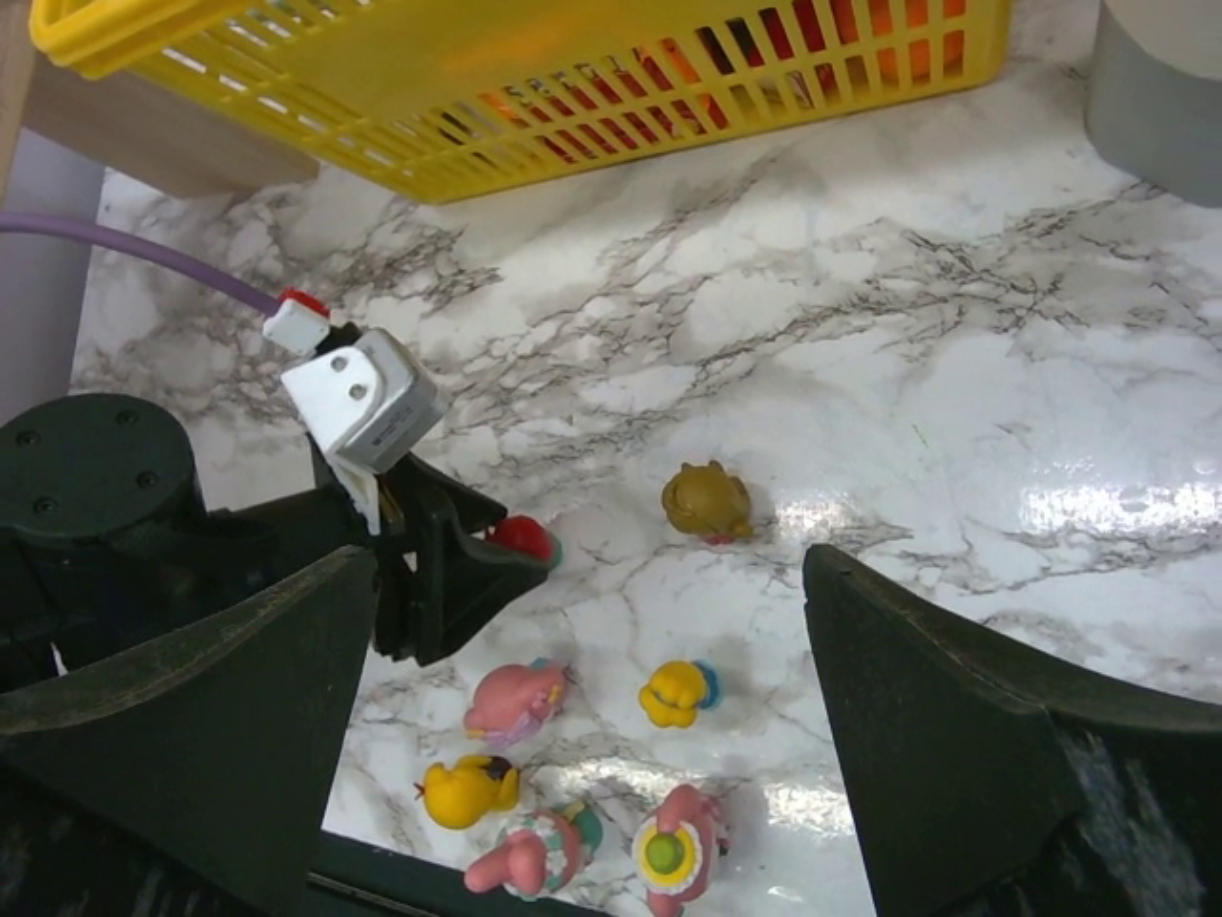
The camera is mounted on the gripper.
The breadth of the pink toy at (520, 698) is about 0.042 m.
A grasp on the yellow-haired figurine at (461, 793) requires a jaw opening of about 0.033 m.
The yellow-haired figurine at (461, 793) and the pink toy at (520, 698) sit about 0.066 m from each other.
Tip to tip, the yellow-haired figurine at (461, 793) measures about 0.055 m.
